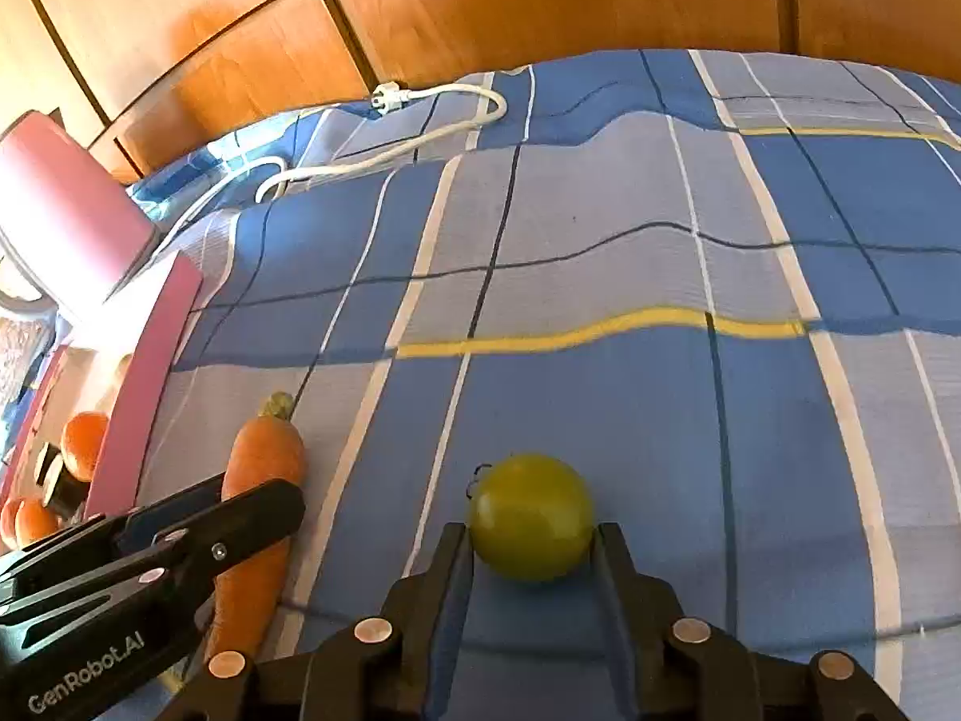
A gripper closing on the green fruit needs an opening of about 3.1 cm.
